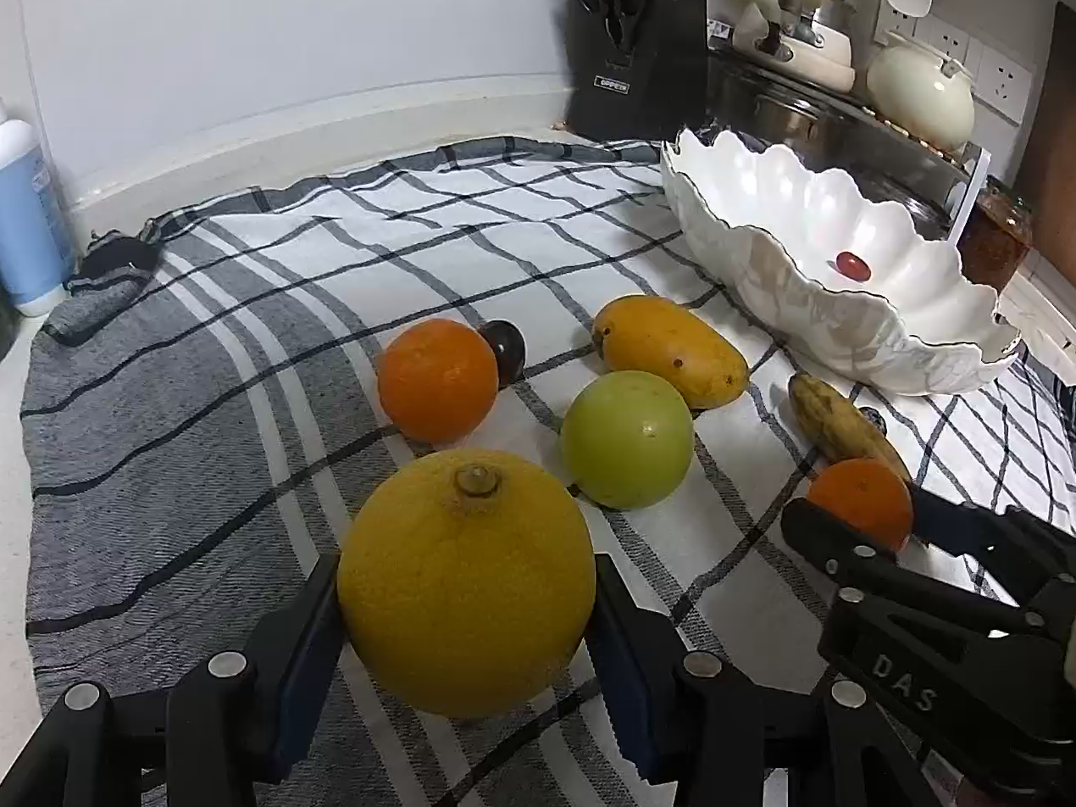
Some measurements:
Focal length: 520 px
<question>Kindly provide the distance between the black knife block at [650, 91] and the yellow lemon at [467, 573].</question>
<answer>Approx. 53.1 centimeters.</answer>
<question>Does the orange at [438, 374] stretch wider than 9 centimeters?</question>
<answer>No.</answer>
<question>In terms of distance to the camera, which is greater: the black knife block or the checked cloth?</question>
<answer>The black knife block.</answer>
<question>The orange at [438, 374] and the checked cloth at [207, 435]: distance?</question>
<answer>Approx. 10.3 centimeters.</answer>
